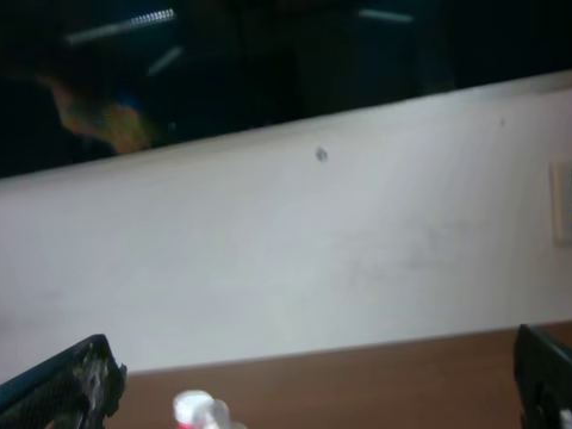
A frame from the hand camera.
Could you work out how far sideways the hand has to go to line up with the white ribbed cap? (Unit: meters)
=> Left by 0.096 metres
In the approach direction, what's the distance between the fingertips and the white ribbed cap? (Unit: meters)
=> 0.169 metres
